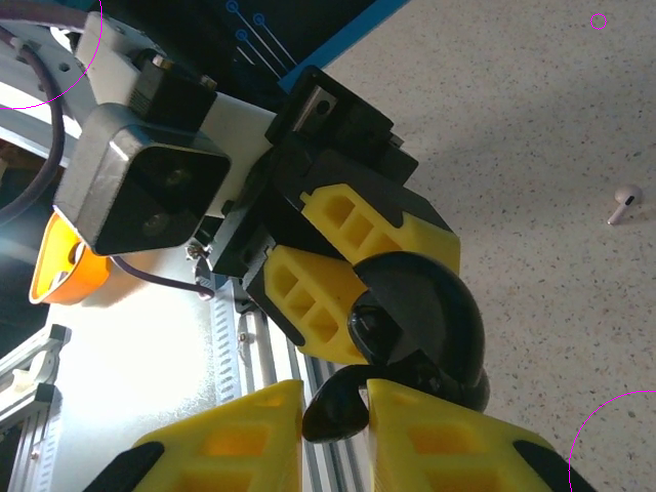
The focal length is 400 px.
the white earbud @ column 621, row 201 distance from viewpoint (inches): 11.7
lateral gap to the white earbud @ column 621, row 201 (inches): right: 8.5
